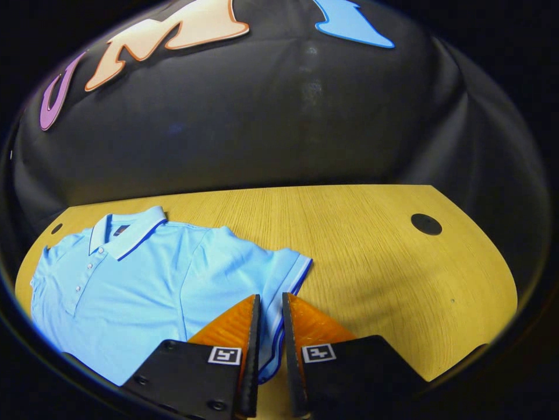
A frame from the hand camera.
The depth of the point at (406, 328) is 10.3 cm.
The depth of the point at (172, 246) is 21.1 cm.
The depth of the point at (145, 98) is 20.7 cm.
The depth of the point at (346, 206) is 28.1 cm.
